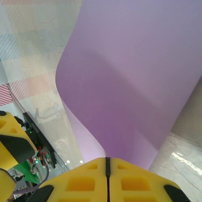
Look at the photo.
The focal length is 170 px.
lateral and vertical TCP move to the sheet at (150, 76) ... 2.4 centimetres right, 4.3 centimetres up.
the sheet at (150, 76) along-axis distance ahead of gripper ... 2.7 centimetres.
